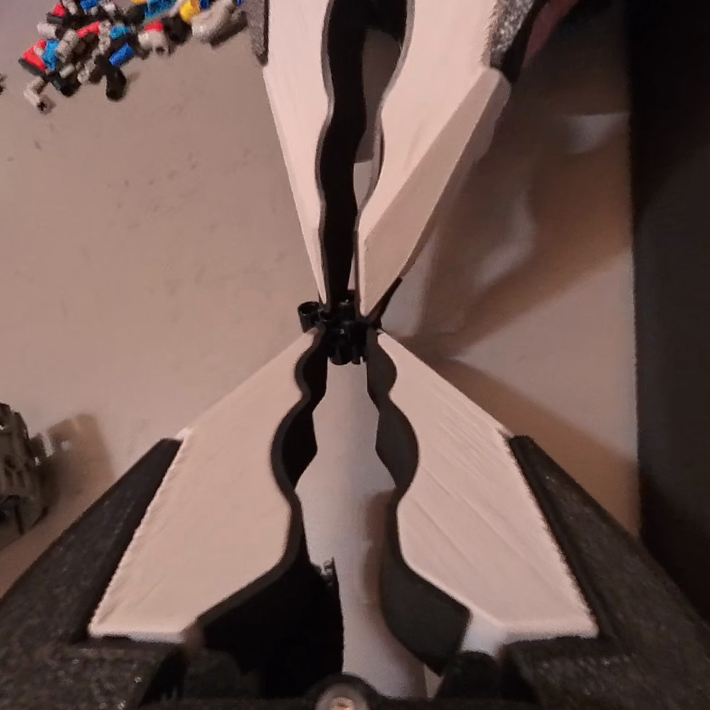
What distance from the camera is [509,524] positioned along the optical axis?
7.6cm

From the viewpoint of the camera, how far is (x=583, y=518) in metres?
0.08

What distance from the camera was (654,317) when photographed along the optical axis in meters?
0.15

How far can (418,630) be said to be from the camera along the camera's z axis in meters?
0.07

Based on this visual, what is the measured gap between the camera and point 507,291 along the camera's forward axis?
174 mm

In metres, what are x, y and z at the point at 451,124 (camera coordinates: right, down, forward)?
(0.021, -0.050, 0.115)

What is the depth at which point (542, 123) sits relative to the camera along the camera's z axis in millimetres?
199

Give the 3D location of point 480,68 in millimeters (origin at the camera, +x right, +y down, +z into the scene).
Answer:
(26, -59, 110)

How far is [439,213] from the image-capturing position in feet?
0.42

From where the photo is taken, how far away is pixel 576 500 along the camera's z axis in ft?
0.27

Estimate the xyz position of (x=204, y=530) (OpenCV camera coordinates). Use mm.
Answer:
(-23, 27, 74)

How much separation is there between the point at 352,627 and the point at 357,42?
0.523 ft

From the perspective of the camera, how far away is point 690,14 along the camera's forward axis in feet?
0.59
